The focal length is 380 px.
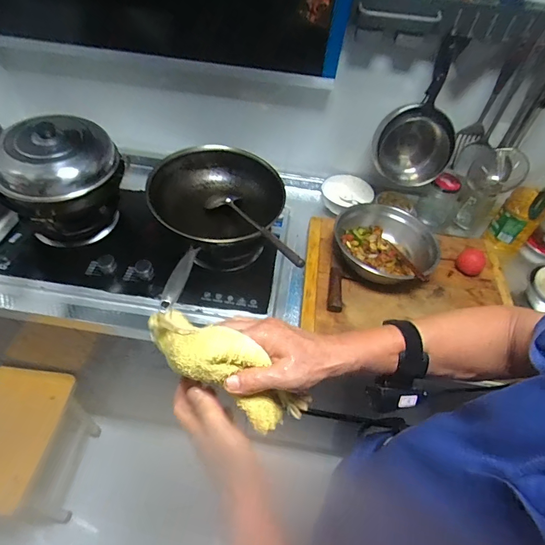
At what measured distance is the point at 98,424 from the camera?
4.746 feet

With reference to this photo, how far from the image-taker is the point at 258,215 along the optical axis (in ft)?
3.183

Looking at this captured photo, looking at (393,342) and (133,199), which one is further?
(133,199)

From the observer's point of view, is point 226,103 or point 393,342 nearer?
point 393,342

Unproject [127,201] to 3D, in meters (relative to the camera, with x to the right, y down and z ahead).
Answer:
(-0.414, -0.202, 1.095)

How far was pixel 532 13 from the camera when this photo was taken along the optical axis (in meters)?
0.723

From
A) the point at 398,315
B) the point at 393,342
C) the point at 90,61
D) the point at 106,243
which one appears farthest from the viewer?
the point at 106,243

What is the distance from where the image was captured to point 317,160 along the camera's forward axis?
1278mm

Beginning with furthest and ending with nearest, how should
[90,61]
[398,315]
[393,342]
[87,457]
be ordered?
[87,457]
[90,61]
[398,315]
[393,342]

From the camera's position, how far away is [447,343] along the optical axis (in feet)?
1.449

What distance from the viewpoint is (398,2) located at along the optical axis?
71.3 centimetres

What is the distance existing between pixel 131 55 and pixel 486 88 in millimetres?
821

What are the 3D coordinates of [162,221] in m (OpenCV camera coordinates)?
(-0.241, -0.112, 0.843)

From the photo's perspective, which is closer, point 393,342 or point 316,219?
point 393,342

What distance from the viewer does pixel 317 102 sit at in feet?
3.191

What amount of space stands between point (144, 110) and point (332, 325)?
2.820 feet

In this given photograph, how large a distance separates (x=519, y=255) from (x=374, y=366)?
841mm

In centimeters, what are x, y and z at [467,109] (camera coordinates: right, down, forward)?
(45.2, -37.9, 89.1)

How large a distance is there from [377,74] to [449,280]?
508 mm

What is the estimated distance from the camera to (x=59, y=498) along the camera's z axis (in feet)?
4.294

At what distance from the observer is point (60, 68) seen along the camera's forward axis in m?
1.022

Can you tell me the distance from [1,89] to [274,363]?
3.734ft

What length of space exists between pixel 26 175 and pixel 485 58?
3.279 feet
